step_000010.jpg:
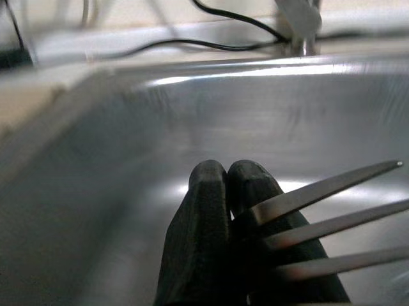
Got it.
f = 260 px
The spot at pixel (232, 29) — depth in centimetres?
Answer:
Estimated at 35.5 cm.
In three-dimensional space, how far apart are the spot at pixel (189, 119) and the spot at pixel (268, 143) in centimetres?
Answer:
I'd say 11.0 cm.
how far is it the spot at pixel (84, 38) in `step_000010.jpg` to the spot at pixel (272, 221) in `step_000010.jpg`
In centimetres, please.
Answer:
About 42.3 cm.
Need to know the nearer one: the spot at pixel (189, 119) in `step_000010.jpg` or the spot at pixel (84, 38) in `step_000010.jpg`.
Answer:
It looks like the spot at pixel (189, 119) in `step_000010.jpg` is nearer.
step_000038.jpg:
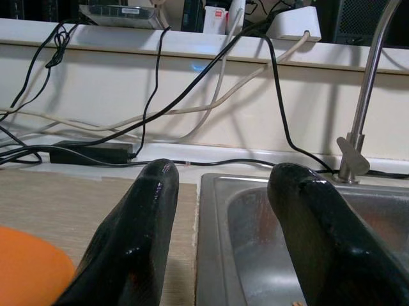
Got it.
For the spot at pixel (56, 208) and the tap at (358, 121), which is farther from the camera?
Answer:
The tap at (358, 121), I'd say.
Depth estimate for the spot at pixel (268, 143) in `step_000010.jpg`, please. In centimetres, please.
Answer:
Close to 33.9 cm.
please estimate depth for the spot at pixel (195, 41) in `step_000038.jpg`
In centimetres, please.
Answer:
I'd estimate 44.4 cm.
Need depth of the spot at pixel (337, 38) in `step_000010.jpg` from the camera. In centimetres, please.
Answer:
Depth: 34.6 cm.
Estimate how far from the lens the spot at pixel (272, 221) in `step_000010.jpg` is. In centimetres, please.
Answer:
The camera is 6.5 cm from the spot at pixel (272, 221) in `step_000010.jpg`.
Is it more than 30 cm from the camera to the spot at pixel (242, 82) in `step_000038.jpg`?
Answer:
Yes.
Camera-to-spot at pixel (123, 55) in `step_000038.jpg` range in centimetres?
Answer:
Close to 47.0 cm.
